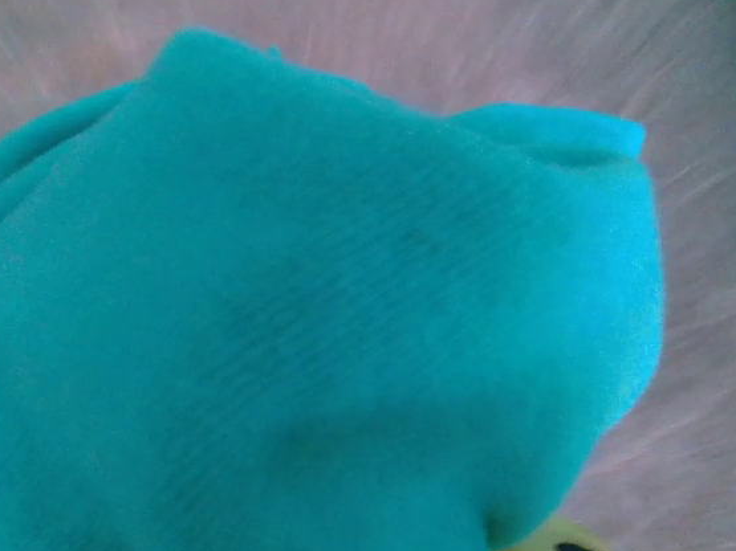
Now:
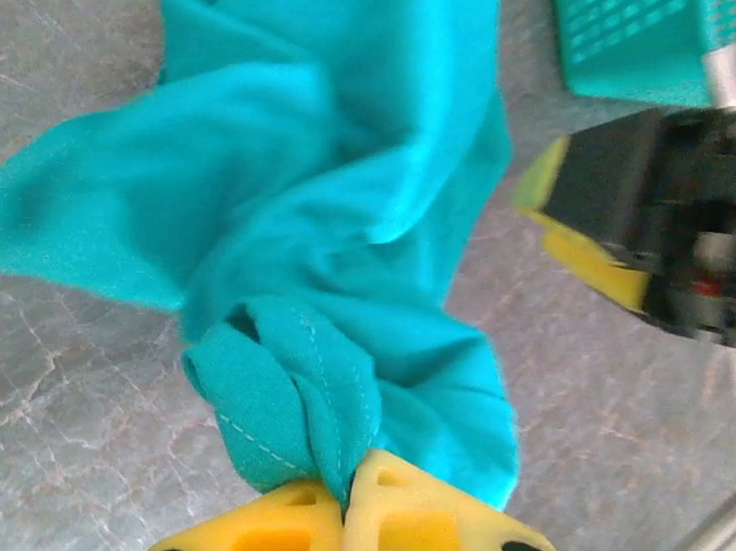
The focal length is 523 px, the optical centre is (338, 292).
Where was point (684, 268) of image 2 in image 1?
out of view
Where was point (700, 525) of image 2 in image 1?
out of view
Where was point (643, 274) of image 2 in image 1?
out of view
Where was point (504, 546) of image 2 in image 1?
on the gripper
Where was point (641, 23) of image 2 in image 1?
out of view
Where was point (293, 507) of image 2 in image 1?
moved
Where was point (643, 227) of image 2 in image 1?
out of view
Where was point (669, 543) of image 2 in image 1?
out of view
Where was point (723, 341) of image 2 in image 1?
out of view
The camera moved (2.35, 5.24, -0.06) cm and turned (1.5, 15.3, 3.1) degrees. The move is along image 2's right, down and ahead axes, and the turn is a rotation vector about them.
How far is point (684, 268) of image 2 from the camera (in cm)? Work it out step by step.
Same point in image 1: out of view, so can't triangulate
Depth ≈ 19.8 cm
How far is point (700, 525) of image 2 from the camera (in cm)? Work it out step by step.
Same point in image 1: out of view, so can't triangulate
Depth ≈ 47.1 cm
